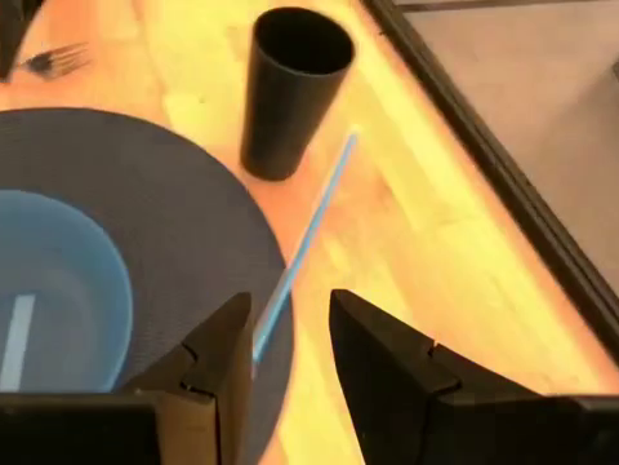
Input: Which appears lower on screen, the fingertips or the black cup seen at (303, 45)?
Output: the fingertips
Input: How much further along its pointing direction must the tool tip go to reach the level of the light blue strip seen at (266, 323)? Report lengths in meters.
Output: 0.175 m
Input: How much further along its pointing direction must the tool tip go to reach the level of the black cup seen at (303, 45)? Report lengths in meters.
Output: 0.263 m
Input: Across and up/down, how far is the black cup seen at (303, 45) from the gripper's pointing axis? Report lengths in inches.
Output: 1.3 in right, 3.1 in up
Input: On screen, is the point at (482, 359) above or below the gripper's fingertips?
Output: below
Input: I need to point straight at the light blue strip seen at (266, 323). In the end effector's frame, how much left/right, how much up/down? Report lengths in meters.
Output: 0.002 m right, 0.117 m down
